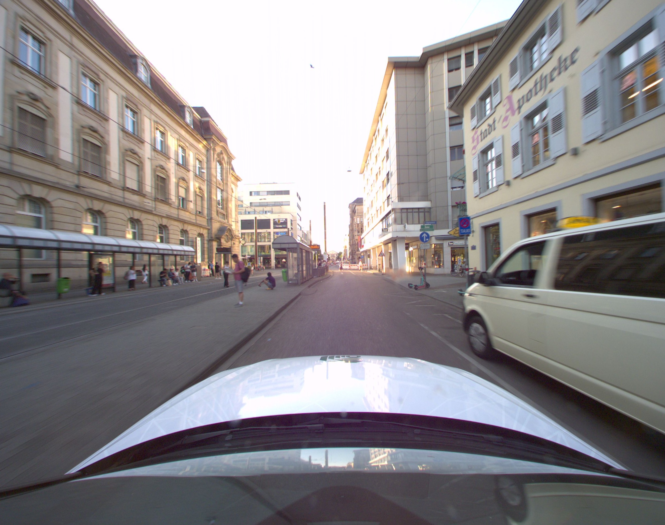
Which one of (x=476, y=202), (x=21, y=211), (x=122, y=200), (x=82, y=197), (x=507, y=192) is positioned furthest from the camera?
(x=122, y=200)

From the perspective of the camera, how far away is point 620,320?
202 cm

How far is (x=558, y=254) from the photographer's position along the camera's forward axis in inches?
108

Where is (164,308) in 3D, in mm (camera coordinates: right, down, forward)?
(-5809, 1574, 8368)

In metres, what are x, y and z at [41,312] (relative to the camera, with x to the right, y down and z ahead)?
(-9.74, 1.69, 8.21)

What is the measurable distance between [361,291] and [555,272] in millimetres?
10064

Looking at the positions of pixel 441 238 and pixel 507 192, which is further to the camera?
pixel 441 238

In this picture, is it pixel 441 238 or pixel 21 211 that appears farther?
pixel 441 238

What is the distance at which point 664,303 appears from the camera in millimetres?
1764

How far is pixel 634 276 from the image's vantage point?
204 centimetres

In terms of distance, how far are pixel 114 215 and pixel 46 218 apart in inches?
164

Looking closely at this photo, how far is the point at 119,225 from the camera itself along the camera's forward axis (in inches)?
763

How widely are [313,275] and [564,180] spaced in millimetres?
17957

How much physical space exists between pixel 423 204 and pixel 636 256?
2742 cm

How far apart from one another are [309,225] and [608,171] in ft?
195

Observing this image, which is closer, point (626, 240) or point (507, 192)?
point (626, 240)

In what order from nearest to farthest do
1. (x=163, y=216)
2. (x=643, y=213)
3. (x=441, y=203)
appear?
1. (x=643, y=213)
2. (x=163, y=216)
3. (x=441, y=203)

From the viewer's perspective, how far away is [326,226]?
154 ft

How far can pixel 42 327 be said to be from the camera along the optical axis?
5967 mm

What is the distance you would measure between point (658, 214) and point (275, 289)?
40.2 ft

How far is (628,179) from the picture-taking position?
613 cm

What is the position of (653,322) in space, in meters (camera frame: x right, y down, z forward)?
(2.31, 0.45, 1.82)

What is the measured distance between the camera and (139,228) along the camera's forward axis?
2166 cm
